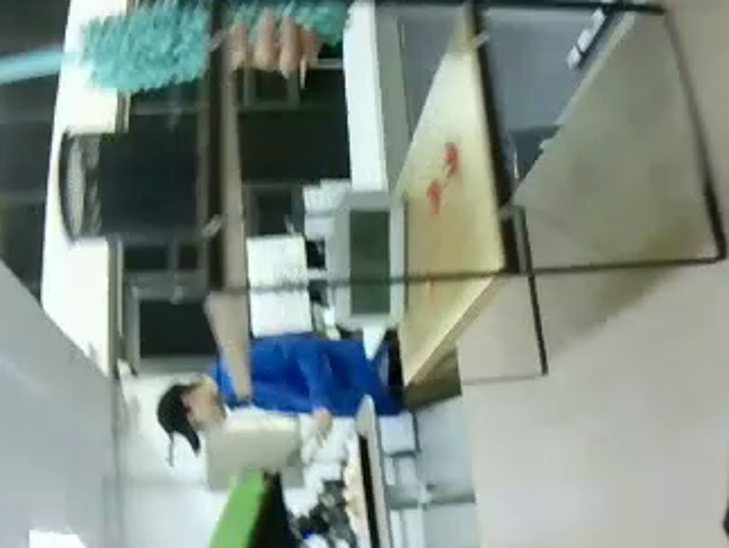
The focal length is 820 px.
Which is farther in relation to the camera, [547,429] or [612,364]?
[547,429]

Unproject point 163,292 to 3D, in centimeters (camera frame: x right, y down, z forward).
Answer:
(-132.6, 12.2, 522.9)

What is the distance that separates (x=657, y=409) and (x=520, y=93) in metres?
1.648

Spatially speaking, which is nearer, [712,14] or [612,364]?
[712,14]

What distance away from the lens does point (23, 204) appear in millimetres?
4566

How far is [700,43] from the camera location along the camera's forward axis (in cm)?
52.1

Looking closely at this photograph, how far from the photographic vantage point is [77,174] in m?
0.550

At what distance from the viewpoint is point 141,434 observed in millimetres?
5376

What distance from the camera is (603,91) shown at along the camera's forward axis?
693 millimetres

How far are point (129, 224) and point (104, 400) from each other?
5187mm

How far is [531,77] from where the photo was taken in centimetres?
213.9

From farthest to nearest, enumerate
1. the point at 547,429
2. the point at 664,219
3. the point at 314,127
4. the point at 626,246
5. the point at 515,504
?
the point at 314,127
the point at 515,504
the point at 547,429
the point at 626,246
the point at 664,219

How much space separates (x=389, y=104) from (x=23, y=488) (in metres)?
3.000

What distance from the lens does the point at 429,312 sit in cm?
72.0

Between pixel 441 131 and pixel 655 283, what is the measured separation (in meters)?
0.211

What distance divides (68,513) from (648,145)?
456.5 centimetres

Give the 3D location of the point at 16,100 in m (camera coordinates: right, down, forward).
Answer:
(-2.134, -1.026, 4.549)

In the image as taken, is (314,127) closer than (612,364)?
No

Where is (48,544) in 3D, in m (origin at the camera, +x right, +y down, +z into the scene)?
(-1.760, 1.475, 4.062)

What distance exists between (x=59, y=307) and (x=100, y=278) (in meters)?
0.313

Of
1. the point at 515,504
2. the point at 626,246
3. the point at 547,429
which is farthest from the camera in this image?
the point at 515,504

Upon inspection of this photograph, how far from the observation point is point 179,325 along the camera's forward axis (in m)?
5.281

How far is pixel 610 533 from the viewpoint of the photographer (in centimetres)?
72.3
